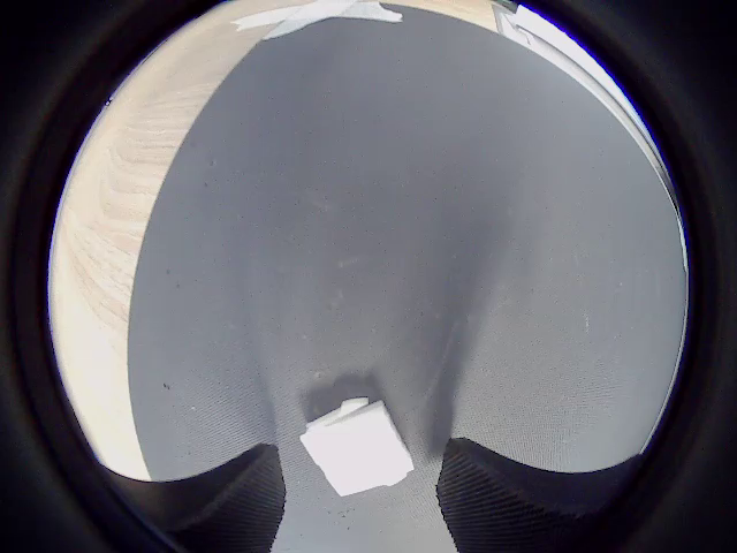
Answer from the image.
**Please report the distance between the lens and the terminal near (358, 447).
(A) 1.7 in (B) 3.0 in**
B

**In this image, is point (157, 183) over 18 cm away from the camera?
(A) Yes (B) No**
B

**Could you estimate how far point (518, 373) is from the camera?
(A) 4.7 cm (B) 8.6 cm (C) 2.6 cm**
B

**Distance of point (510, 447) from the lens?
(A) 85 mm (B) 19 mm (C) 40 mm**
A

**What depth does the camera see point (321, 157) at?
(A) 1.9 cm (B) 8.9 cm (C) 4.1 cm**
B

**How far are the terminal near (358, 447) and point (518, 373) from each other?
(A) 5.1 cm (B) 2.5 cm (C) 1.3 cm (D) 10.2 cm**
A

